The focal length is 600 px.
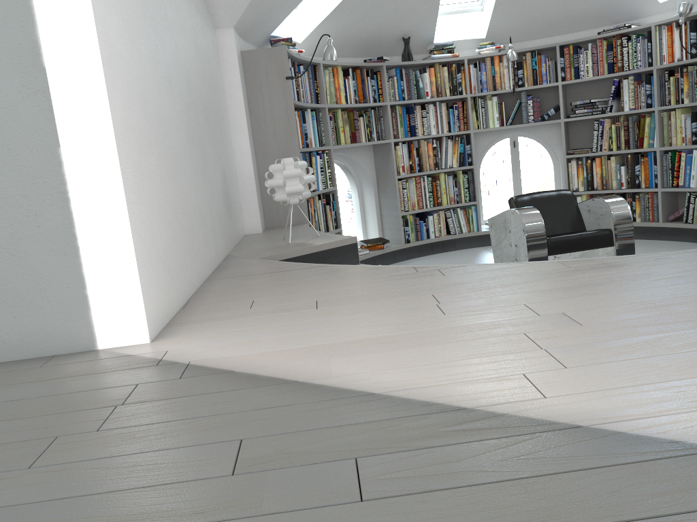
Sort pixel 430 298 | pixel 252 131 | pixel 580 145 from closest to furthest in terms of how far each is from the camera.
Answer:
pixel 430 298, pixel 252 131, pixel 580 145

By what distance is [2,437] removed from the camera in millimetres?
1304

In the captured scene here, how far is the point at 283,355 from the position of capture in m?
1.63

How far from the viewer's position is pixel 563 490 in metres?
0.87

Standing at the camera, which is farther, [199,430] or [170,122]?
[170,122]

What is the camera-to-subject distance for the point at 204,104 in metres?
3.44

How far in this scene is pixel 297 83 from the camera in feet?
16.5

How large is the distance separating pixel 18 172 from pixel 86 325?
1.65ft

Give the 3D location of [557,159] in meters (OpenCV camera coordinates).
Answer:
(2.36, -0.95, 6.83)

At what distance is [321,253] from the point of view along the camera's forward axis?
11.7 feet

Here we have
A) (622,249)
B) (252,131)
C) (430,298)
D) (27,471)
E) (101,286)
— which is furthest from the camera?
(252,131)

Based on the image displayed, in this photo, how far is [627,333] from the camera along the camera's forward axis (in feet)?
4.86

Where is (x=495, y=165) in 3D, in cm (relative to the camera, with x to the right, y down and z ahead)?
(763, -403, 3137)

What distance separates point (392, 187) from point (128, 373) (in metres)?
4.92

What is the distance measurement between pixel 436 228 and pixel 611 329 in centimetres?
507

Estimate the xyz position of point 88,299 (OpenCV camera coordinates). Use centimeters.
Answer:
(-80, 18, 187)

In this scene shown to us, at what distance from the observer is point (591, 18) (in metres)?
6.16

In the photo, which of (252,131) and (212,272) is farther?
(252,131)

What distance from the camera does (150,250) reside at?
6.66ft

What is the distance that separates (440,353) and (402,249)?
16.1ft

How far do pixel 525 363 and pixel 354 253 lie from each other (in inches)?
93.7

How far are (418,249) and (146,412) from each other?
529cm

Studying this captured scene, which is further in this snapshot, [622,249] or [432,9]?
[432,9]
